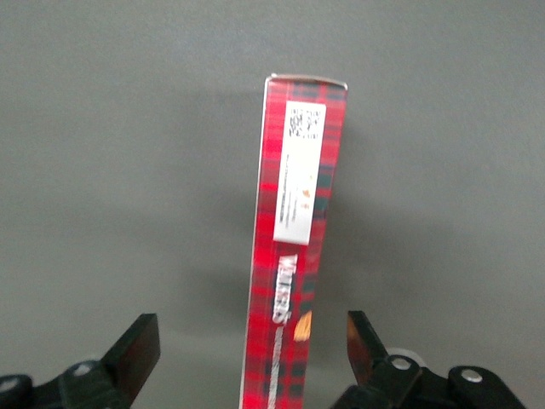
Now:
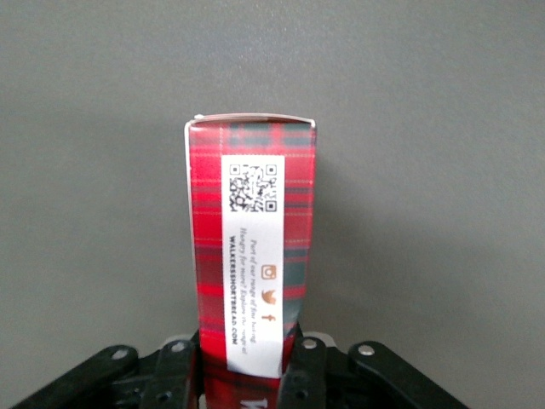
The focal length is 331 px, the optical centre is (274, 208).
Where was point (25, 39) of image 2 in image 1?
[89, 26]
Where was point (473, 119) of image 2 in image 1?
[450, 72]
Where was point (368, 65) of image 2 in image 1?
[365, 32]
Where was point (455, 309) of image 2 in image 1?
[441, 227]
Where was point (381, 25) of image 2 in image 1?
[374, 0]
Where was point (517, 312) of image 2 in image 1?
[489, 226]
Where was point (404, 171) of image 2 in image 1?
[397, 117]
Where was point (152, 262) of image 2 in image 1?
[198, 204]
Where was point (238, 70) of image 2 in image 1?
[262, 42]
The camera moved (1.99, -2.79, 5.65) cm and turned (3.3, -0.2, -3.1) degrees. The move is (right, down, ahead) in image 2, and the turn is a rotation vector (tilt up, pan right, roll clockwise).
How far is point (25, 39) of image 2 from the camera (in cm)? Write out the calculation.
In image 1: (89, 26)
Lens distortion: small
Corrected for the turn = (89, 26) rotated by (-3.3, 0.2, 3.1) degrees = (105, 41)
Parallax in x = 105 − 25 = 80 px
Pixels from centre = 105 − 274 = -169 px
Depth = (focal length × move right − pixels from centre × move ahead) ÷ parallax = (331 × 1.99 − (-169) × 5.65) ÷ 80 = (658.69 − (-954.85)) ÷ 80 = 1613.54 ÷ 80 = 20.2 cm
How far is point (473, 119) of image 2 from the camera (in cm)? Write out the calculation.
In image 1: (450, 72)
Lens distortion: small
Corrected for the turn = (450, 72) rotated by (-3.3, 0.2, 3.1) degrees = (454, 103)
Parallax in x = 454 − 473 = -19 px
Pixels from centre = 454 − 274 = 180 px
Depth = (focal length × move right − pixels from centre × move ahead) ÷ parallax = (331 × 1.99 − 180 × 5.65) ÷ (-19) = (658.69 − 1017) ÷ (-19) = -358.31 ÷ (-19) = 18.9 cm
